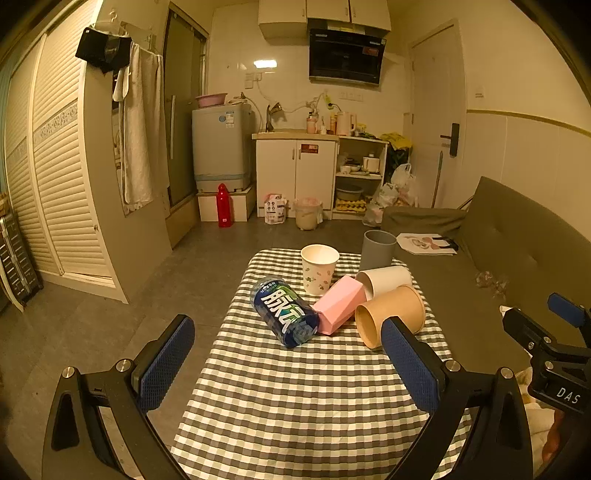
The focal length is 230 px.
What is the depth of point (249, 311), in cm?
39.2
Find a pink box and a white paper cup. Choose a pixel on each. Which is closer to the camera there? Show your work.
Pink box: at (339, 302), depth ≈ 34.4 cm
White paper cup: at (313, 265), depth ≈ 39.8 cm
Comparison: 34.4 < 39.8
Answer: pink box
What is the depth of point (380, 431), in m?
0.197
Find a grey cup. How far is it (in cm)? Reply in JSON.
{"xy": [378, 244], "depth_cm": 41.6}
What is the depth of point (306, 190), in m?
1.992
